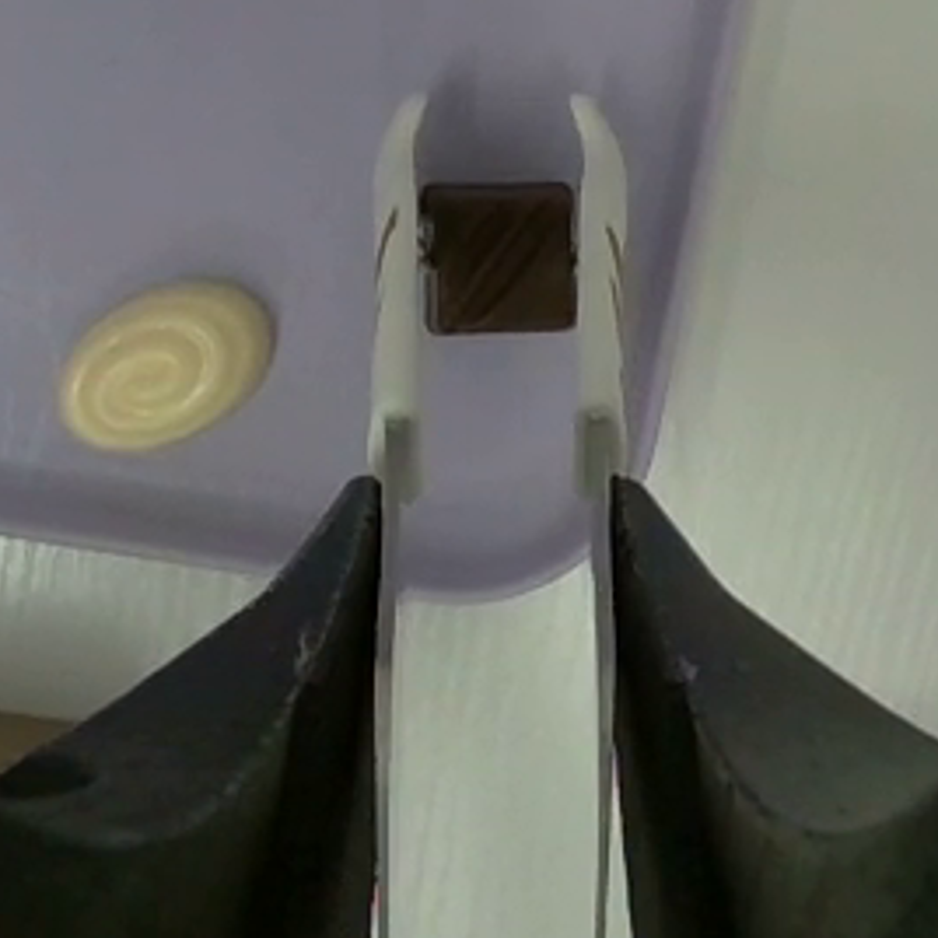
Query: Left or right: which way does the round cream swirl at [166, 362] travel to reach the dark square chocolate at [498, 257] in this shot?
a) right
b) left
Result: a
Query: is a 60 millimetres opening between the fingers too small for the round cream swirl at [166, 362]?
a) Yes
b) No
Result: b
Query: Is the dark square chocolate at [498, 257] less than 56 millimetres wide from edge to edge?
a) No
b) Yes
Result: b
